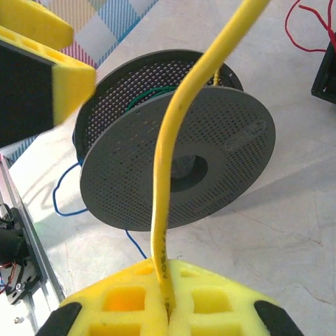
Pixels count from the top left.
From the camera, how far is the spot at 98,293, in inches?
2.7 in
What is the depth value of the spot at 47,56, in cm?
13.3 cm
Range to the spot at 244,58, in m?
0.458 m
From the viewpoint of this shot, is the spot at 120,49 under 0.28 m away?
nope
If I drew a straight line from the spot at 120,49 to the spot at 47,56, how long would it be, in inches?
23.9 in
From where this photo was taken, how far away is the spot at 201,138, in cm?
24.4 cm
